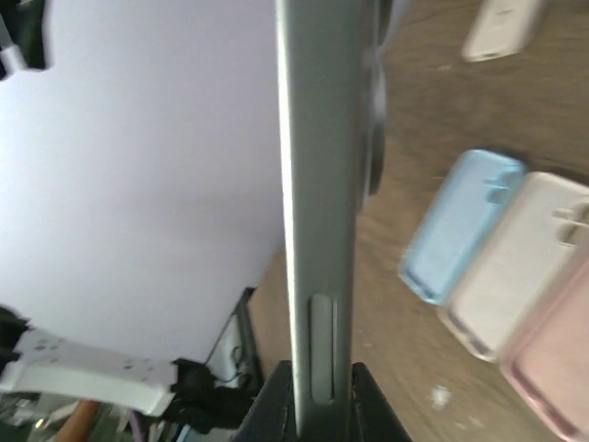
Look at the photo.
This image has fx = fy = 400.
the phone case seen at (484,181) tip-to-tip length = 15.4 centimetres
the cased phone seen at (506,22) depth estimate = 42.0 centimetres
